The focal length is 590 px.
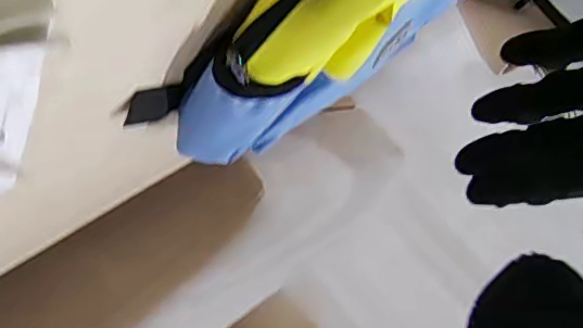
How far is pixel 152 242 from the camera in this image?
619 mm

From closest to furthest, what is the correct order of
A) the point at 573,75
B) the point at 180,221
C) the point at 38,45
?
the point at 38,45 < the point at 573,75 < the point at 180,221

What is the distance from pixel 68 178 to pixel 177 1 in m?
0.163

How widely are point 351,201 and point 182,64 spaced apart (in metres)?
0.463

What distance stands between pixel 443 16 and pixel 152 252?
658 millimetres

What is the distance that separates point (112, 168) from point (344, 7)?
220 mm

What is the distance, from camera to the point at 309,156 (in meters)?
0.792

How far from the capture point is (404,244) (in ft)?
2.588

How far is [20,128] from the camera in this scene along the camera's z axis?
0.266m

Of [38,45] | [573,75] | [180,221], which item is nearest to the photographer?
[38,45]

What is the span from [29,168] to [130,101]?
2.80 inches

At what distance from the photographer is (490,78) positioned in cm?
102.5

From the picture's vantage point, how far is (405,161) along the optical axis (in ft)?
2.887

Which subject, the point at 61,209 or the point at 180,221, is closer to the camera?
the point at 61,209

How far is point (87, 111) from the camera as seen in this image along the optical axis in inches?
12.34

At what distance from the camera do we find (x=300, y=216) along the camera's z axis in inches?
28.59

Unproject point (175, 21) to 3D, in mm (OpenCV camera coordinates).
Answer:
(-59, -70, 299)

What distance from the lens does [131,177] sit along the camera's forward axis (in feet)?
1.655

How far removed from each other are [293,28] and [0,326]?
413 millimetres

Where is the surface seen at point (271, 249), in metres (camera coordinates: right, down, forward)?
(-0.024, 0.098, 0.679)

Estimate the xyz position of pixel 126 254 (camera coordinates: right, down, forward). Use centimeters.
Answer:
(-17.4, 9.5, 60.1)

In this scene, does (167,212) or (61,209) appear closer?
(61,209)
